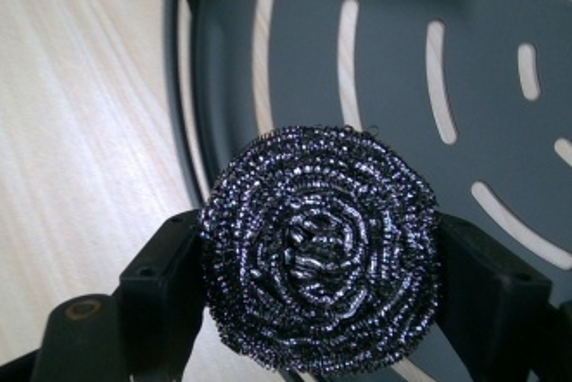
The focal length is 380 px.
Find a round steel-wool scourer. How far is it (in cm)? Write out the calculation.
Pixel: (320, 216)
Endpoints: (318, 128), (318, 372)
Size in pixels = 372 − 128 = 244 px
Real size ≈ 5.2 cm
Distance = focal length × real size ÷ size in pixels = 380 × 5.2 ÷ 244 = 8.1 cm
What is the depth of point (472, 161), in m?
0.171
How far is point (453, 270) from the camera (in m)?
0.080
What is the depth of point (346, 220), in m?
0.077
